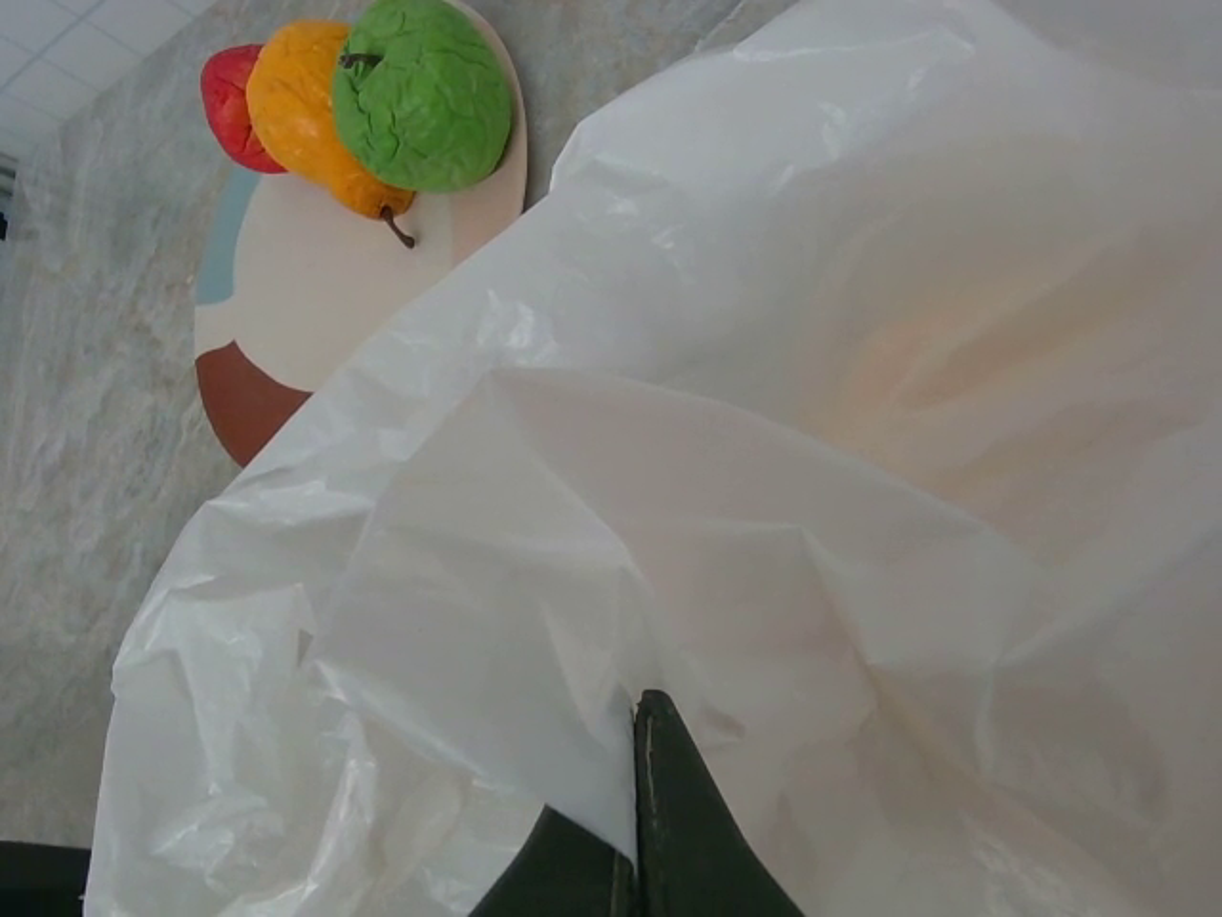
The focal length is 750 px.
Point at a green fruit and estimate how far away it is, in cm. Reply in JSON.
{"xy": [422, 96], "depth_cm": 26.9}
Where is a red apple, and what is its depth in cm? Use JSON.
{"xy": [226, 71], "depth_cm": 35.0}
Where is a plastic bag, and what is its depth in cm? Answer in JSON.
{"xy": [892, 507], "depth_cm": 18.7}
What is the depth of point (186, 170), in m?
0.496
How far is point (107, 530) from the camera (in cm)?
47.7
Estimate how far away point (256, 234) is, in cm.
42.4
